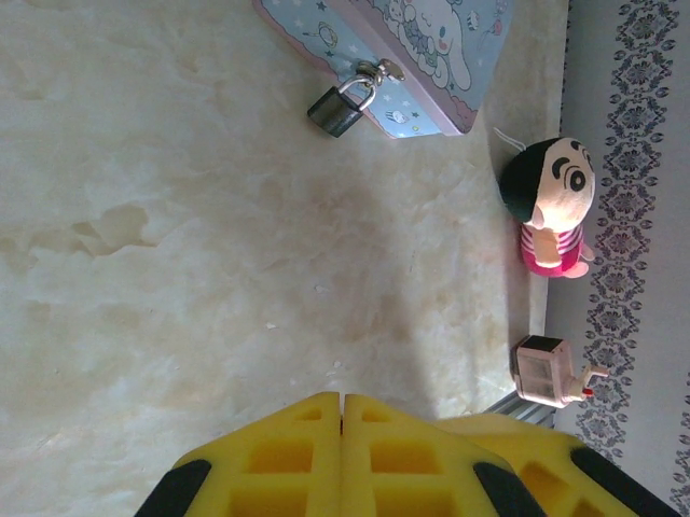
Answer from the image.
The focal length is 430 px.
**Estimate depth: point column 191, row 136. In m, please. No need to be exact. Number only.**
0.26

**Work out how far the padlock seen at column 336, row 108 is from the camera's viewpoint. In m, please. No need to be exact. Number only.**
0.31

**Is distance camera to point column 383, row 255 smaller than 0.8 m?**
Yep

**Less than 1 m from the camera: is that where point column 599, row 50 is?**
Yep

**For this image, determine the depth of point column 469, row 219. In m, please. No need to be exact. Number only.**
0.48

**Which of point column 654, row 225 and point column 587, row 207 is at the greater distance from the camera?**
point column 654, row 225

**How far does point column 657, row 227 lie from the point of view of this shot? In m, please. No need to be exact. Number only.**
0.59

**How distant is the padlock seen at column 336, row 108 from point column 383, row 255? In m, please. No need to be exact. Number only.**
0.14

